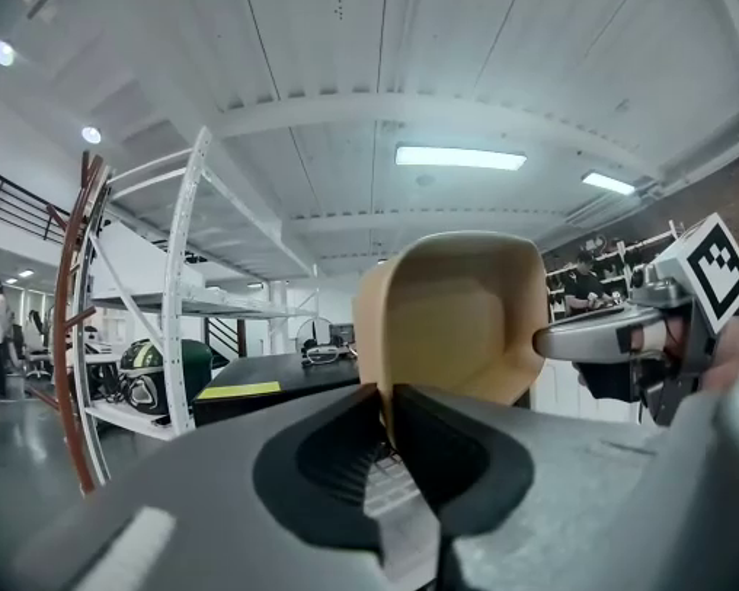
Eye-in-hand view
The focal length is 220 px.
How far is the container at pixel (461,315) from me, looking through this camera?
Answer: 162 millimetres.
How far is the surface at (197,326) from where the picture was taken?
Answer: 3058 millimetres.
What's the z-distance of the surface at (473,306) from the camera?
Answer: 167 millimetres.
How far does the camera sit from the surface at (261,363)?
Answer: 353 millimetres.
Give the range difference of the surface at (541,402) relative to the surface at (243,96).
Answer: -815 millimetres.
